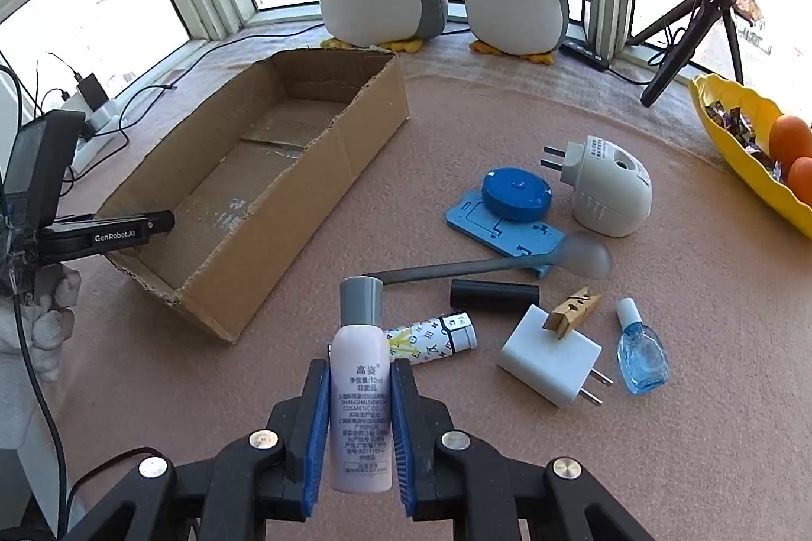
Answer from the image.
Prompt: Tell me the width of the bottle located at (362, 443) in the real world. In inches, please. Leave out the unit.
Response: 0.7

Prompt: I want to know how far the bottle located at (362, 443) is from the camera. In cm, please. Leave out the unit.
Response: 10.2

